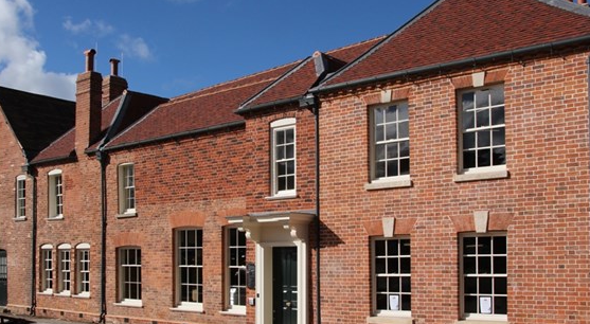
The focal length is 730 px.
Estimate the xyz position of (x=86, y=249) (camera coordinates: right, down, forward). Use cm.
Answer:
(-736, 308, 2540)

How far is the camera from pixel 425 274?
14.8 metres

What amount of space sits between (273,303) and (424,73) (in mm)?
6809

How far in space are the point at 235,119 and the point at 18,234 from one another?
13065 millimetres

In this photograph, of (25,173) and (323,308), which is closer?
(323,308)

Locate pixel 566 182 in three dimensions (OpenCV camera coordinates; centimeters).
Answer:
(489, 37, 1322)

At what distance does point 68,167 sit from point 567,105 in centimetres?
1869

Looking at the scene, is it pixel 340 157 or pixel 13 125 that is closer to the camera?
pixel 340 157

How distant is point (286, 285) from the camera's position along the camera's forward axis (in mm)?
17698

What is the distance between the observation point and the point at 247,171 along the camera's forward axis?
19.5 meters

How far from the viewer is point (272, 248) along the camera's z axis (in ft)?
58.8

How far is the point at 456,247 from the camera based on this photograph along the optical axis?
47.2 ft

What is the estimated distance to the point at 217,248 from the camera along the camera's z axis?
20.3 m

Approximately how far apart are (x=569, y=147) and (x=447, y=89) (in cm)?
271

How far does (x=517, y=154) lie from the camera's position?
13.8m

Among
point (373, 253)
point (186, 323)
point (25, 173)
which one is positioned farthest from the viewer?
point (25, 173)

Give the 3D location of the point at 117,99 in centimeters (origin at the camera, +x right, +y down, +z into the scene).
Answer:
(-719, -255, 2918)

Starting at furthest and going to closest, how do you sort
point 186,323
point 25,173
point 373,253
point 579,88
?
1. point 25,173
2. point 186,323
3. point 373,253
4. point 579,88

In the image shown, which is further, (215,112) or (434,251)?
(215,112)

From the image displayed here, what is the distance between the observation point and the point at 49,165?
90.0ft

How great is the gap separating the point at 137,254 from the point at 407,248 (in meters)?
10.9

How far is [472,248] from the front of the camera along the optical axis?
14.4 meters

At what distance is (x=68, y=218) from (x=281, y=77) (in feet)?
37.1
